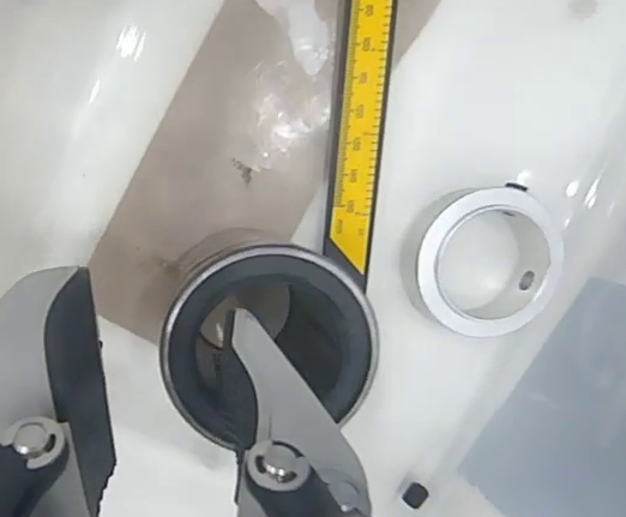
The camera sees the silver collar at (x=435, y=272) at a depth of 8.3 inches.
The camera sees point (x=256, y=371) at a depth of 4.6 inches.
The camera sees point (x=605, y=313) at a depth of 9.1 inches.
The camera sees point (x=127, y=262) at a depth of 7.6 inches.
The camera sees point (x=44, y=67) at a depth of 7.1 inches.
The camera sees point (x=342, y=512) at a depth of 3.4 inches.
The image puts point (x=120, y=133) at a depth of 7.4 inches.
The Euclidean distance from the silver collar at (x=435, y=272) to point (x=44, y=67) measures 5.8 inches.
